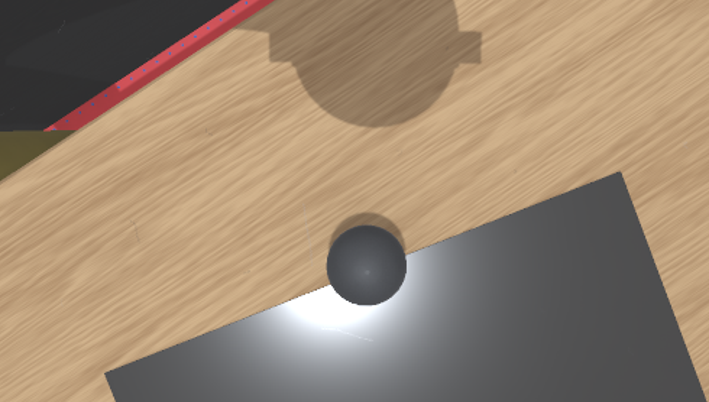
depth to the point at 352,100 ... 46.8 centimetres.
distance camera to the ball at pixel 366,265 ... 43.1 centimetres.
the ball at pixel 366,265 ↔ the point at 78,284 distance ... 16.5 centimetres.
lens-to-point at 340,288 distance ... 44.0 centimetres.
depth difference (the point at 125,23 farther than the point at 78,284) ... 50.0 centimetres.
the point at 125,23 distance from the point at 288,289 ... 60.5 centimetres.
depth to the point at 288,289 ... 47.7 centimetres.
